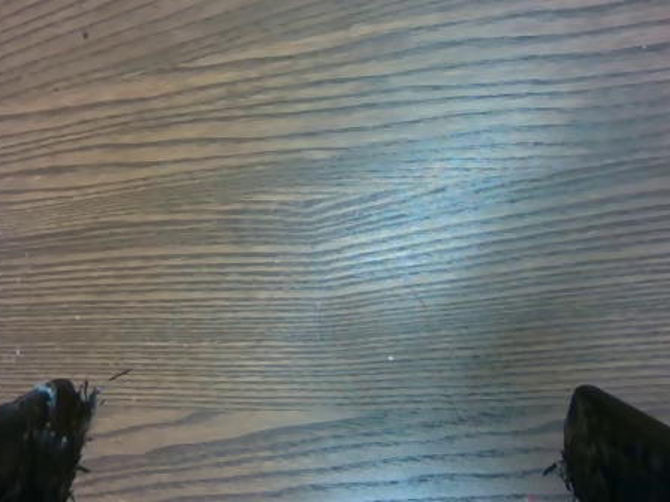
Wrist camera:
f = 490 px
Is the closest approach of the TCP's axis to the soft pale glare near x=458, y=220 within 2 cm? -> no
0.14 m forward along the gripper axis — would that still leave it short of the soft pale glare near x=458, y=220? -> no
